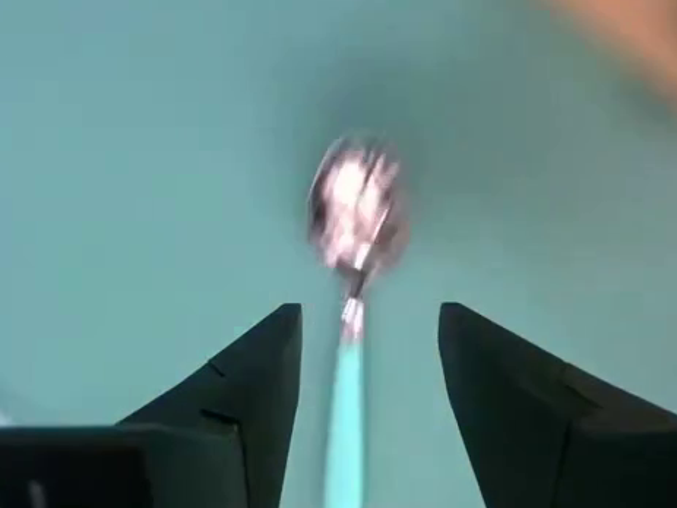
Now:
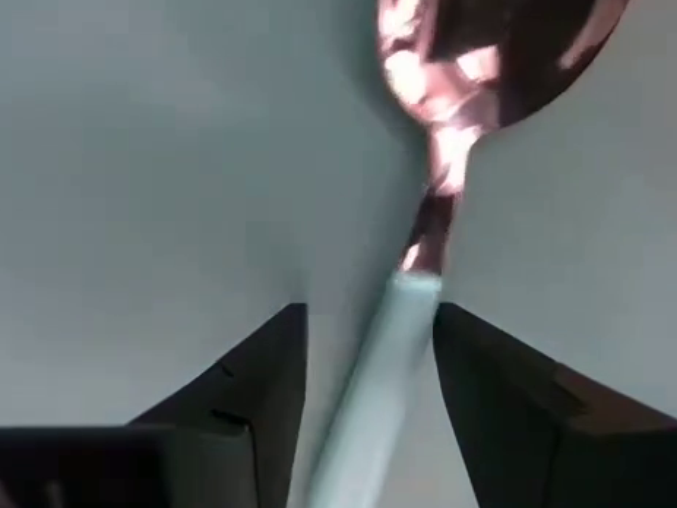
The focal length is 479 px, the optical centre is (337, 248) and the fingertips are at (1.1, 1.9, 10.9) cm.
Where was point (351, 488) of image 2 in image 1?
[338, 493]
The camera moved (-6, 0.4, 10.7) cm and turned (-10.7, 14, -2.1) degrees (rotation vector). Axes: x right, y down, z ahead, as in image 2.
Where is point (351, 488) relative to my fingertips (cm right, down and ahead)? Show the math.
In image 1: (338, 493)
Lens distortion: small
Without the rotation = (338, 493) rotated by (10.7, -14, 2.1) degrees = (216, 392)
Shift in x = 216 − 351 = -135 px
Pixels from centre = 216 − 337 = -121 px
Depth = (focal length × move right − pixels from centre × move ahead) ÷ shift = (479 × (-6) − (-121) × 10.7) ÷ (-135) = (-2874 − (-1294.7)) ÷ (-135) = -1579.3 ÷ (-135) = 11.7 cm
Right of the camera = (x − centre x) × depth ÷ focal length = (351 − 337) × 11.7 ÷ 479 = 0.3 cm
Down from the camera = (y − centre y) × depth ÷ focal length = (488 − 248) × 11.7 ÷ 479 = 5.9 cm
Offset = (right, down, depth) − fingertips = (0.3, 5.9, 11.7) − (1.1, 1.9, 10.9) = (-0.8, 4.0, 0.8) cm
If I closed now, would that point be between the fingertips? no
